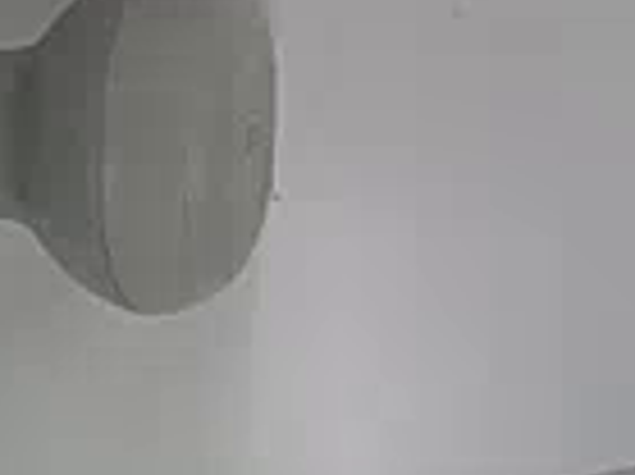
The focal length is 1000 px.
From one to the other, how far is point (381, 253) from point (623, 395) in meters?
0.127

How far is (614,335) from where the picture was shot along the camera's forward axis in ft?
1.233

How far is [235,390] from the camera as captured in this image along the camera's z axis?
0.960 ft

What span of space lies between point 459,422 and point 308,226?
9.2cm

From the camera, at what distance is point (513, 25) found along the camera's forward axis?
32.7 centimetres

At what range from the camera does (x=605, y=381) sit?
37.6 cm

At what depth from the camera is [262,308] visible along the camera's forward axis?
293mm

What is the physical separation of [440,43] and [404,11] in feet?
0.057

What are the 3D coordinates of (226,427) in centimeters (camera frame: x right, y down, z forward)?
(-2.7, 5.4, 29.3)

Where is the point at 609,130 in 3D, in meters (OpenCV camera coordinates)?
(0.102, -0.039, 0.358)

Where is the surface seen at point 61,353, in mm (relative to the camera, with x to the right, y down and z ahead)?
(-68, 30, 262)

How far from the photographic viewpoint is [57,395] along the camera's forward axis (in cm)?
26.3

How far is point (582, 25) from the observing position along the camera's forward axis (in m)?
0.343

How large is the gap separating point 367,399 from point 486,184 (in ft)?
0.260

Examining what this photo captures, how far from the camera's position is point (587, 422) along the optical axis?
37.5cm

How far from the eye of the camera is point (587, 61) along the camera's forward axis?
34.7 centimetres
